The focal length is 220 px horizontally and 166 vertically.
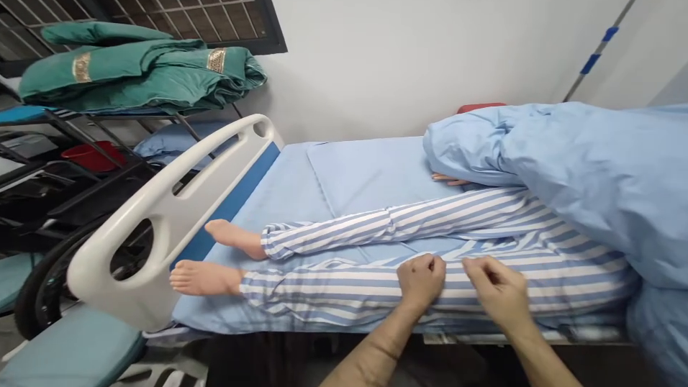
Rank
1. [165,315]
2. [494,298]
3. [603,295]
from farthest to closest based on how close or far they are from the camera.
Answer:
[165,315]
[603,295]
[494,298]

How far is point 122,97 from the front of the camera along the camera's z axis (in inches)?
38.89

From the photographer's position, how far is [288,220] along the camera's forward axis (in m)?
0.724

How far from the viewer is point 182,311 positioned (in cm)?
57.5

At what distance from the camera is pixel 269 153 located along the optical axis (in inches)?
39.39

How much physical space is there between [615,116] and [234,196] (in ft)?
3.244

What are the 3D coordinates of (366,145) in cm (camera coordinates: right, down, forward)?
(11.3, -31.3, 104.4)

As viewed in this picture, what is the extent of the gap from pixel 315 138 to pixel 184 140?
2.653ft

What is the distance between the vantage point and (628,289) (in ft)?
1.283

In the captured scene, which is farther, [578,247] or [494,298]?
[578,247]

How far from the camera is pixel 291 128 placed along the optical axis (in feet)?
5.299

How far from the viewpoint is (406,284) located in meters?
0.422

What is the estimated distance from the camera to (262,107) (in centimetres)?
137.8

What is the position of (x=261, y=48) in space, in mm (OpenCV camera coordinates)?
(-455, -1052, 1126)

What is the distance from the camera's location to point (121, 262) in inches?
48.06

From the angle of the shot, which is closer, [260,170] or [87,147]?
[260,170]

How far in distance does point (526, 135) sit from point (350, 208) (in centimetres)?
53.3

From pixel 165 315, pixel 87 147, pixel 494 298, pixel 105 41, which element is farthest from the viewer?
pixel 87 147

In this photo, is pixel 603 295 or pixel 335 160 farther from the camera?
pixel 335 160

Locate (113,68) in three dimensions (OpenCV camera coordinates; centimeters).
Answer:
(-89.0, -64.3, 85.1)

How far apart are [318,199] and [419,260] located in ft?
1.431

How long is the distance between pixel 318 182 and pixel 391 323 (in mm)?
594

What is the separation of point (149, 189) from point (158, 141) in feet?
4.179
